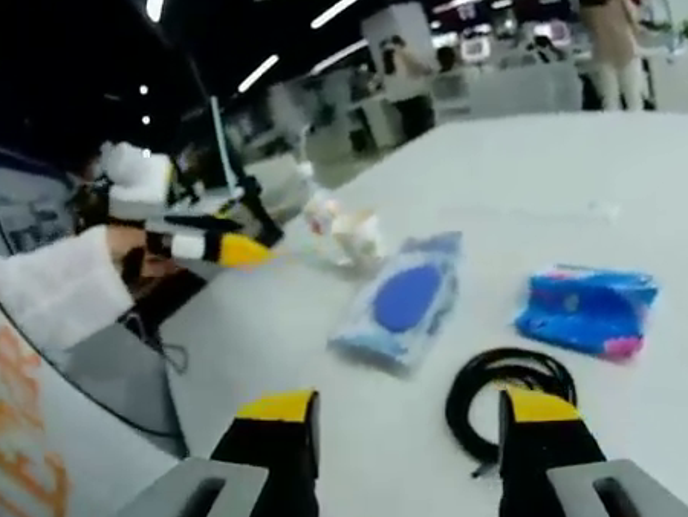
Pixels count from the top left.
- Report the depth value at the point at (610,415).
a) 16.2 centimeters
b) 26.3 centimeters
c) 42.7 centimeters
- a)
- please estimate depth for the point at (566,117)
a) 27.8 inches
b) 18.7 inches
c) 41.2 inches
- a)
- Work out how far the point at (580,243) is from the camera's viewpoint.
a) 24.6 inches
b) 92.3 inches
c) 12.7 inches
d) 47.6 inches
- c)
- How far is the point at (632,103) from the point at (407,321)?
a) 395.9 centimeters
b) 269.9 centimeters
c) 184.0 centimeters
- b)
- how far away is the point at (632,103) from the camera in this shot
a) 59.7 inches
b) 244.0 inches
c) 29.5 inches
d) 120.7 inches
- a)
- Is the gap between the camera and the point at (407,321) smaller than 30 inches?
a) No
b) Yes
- b)
